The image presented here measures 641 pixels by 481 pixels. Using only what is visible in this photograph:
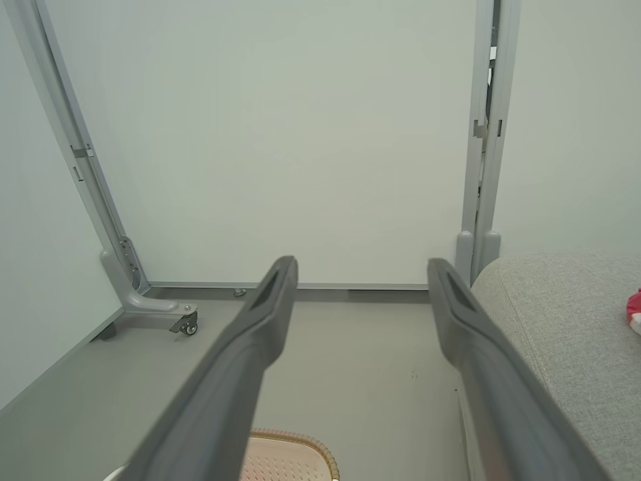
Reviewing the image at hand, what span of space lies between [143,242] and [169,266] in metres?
0.10

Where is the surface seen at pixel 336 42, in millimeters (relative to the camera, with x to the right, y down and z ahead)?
(32, -414, 677)

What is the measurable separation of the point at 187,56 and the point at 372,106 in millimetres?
430

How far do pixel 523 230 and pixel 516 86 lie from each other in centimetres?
32.6

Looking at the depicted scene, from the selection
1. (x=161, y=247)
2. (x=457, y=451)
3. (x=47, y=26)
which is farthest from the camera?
(x=161, y=247)

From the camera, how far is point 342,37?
2.197 ft

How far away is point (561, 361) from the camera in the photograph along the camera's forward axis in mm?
285

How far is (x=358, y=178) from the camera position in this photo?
2.579ft

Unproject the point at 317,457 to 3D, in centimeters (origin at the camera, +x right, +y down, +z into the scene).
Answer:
(-0.4, 29.7, 44.3)

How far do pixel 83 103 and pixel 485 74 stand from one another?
3.121 ft

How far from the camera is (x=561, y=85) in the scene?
2.004ft

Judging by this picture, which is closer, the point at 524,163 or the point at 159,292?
the point at 524,163

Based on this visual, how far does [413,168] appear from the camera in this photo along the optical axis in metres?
0.75

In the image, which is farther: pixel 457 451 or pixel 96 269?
pixel 96 269

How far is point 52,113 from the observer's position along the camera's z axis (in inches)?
29.45

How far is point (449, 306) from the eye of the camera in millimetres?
86

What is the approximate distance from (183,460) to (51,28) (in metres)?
1.06

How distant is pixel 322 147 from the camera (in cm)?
77.4

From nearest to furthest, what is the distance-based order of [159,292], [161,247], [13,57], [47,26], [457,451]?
[457,451] → [13,57] → [47,26] → [161,247] → [159,292]

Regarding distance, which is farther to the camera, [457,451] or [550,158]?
[550,158]

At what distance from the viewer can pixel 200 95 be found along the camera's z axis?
0.78 metres

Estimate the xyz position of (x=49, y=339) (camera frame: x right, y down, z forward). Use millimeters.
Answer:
(-592, 216, 746)

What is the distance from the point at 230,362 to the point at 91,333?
0.97m
